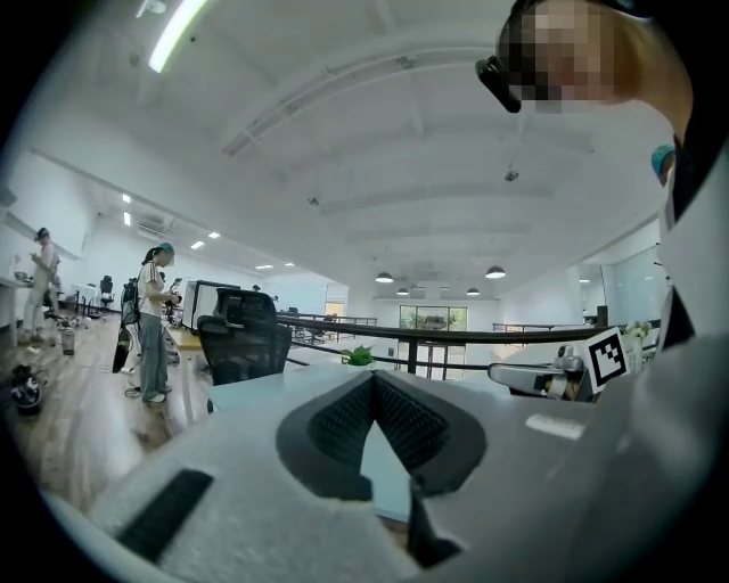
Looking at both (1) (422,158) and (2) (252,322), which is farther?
(1) (422,158)

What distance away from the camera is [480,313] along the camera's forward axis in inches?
217.67

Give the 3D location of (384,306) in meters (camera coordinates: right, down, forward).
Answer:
(0.629, 0.692, 6.561)

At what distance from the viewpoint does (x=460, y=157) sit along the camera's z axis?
6.980 feet

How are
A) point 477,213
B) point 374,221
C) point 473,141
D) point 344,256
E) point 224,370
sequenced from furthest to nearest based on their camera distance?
point 344,256 → point 374,221 → point 477,213 → point 473,141 → point 224,370

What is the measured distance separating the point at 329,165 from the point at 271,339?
2.994 metres

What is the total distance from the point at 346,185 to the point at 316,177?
1.994 feet

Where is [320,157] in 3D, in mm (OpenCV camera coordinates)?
(-784, -2176, 2391)

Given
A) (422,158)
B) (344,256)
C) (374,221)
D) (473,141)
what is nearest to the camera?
(473,141)

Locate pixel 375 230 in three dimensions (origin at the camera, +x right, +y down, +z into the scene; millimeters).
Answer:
(200, -1620, 4619)

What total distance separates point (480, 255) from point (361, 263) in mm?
4016

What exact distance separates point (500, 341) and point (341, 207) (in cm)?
391.6

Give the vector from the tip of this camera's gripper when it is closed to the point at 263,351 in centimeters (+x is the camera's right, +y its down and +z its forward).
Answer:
(-53.3, 26.1, 65.2)

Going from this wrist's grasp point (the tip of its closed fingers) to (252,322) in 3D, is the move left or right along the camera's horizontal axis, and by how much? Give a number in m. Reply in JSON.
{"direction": "left", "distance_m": 0.558}

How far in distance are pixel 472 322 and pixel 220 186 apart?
24.646 ft

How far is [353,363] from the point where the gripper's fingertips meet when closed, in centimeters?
76.1

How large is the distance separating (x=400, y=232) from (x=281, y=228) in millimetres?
3003

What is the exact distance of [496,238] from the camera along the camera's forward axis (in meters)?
3.954

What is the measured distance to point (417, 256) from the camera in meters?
5.596

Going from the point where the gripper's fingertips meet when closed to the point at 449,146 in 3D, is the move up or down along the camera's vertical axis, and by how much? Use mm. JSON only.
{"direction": "up", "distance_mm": 2168}

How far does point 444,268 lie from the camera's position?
5.807 metres

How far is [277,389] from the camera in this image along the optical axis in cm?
61.2

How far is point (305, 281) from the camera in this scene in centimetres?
556.0

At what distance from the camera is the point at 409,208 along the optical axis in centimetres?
359.7

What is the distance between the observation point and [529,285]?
12.630ft

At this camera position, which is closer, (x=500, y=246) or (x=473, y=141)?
(x=473, y=141)
